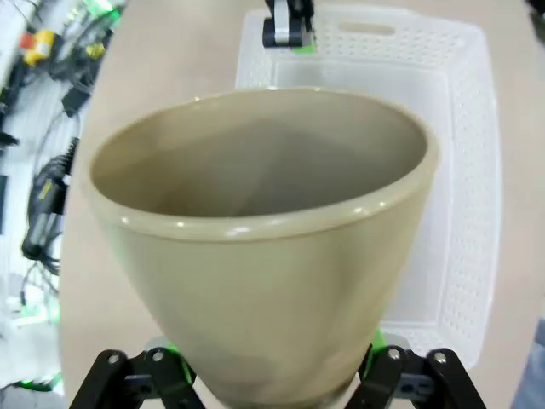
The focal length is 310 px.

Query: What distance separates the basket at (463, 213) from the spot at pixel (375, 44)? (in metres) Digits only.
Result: 0.181
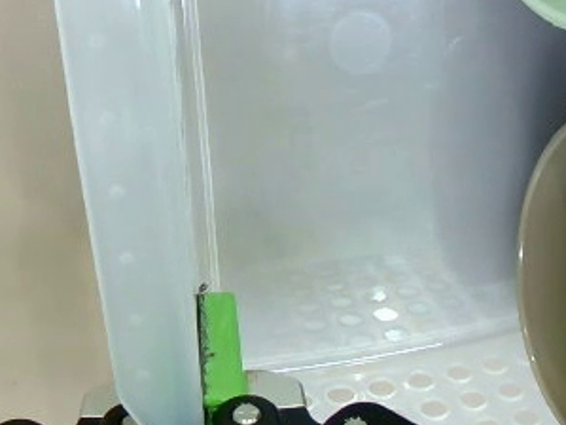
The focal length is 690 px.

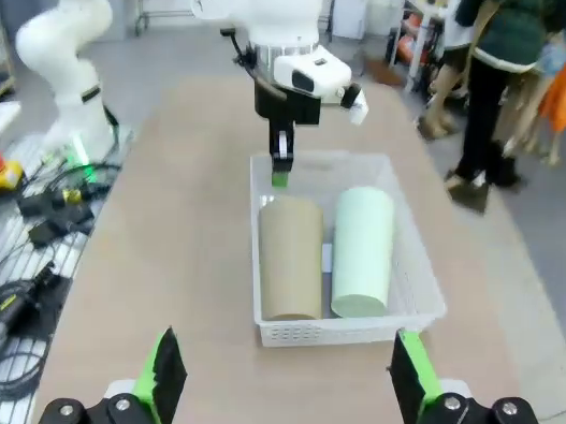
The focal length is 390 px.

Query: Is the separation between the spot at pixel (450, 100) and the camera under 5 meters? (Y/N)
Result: Y
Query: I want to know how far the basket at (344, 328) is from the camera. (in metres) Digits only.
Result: 0.394
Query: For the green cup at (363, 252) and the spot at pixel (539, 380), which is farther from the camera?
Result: spot at pixel (539, 380)
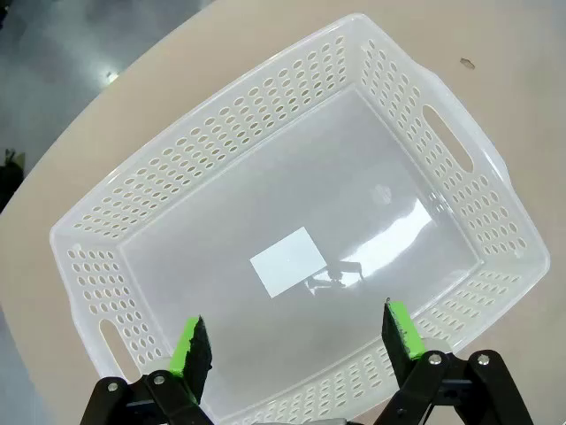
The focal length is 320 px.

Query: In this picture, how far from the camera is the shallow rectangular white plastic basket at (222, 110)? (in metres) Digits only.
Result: 0.205
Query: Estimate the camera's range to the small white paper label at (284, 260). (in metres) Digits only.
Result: 0.245
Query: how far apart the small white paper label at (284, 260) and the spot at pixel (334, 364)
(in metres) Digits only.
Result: 0.091
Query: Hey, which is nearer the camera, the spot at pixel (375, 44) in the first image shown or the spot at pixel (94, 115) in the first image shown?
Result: spot at pixel (375, 44) in the first image shown
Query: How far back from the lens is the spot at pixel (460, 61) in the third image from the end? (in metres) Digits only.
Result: 0.181
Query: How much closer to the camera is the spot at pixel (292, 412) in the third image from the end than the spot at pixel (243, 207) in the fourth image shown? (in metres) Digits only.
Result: 0.135
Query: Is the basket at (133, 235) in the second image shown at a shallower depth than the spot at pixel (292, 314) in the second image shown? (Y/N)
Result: Y
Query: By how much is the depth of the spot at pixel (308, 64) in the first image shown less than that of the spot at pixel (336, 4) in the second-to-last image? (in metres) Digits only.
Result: 3.024
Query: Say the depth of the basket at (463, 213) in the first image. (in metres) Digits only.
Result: 0.258
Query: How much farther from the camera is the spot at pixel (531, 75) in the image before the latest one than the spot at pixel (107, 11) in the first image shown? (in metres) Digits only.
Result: 1.250
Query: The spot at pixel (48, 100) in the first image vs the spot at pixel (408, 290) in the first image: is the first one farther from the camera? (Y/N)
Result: Y
